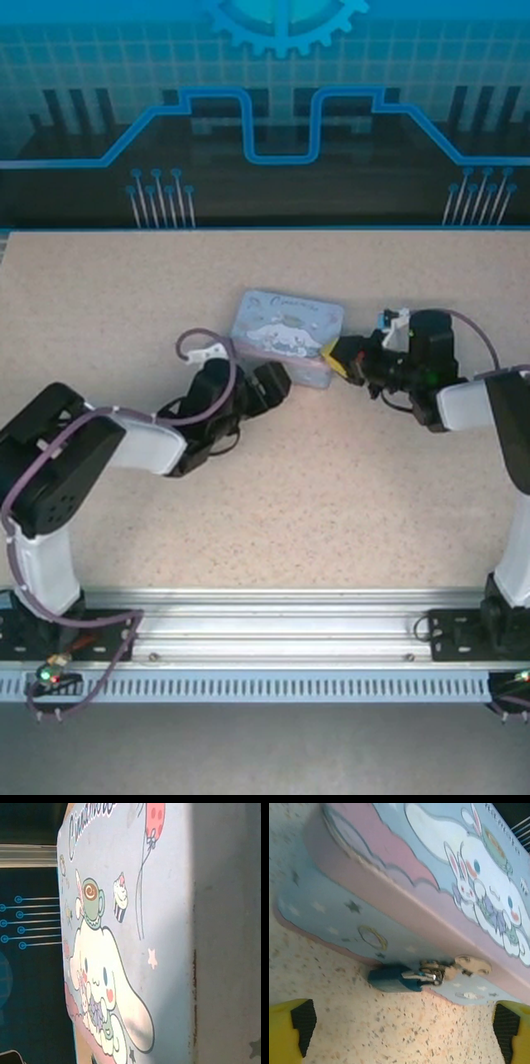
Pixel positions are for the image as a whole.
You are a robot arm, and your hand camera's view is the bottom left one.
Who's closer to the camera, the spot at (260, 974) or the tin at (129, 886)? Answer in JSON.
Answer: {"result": "spot at (260, 974)"}
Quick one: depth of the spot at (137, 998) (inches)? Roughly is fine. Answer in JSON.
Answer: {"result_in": 4}
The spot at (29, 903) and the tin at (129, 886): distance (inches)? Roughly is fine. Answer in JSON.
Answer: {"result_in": 28}
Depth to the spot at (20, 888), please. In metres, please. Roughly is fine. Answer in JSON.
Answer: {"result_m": 0.77}
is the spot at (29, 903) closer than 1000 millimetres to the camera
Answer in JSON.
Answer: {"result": true}
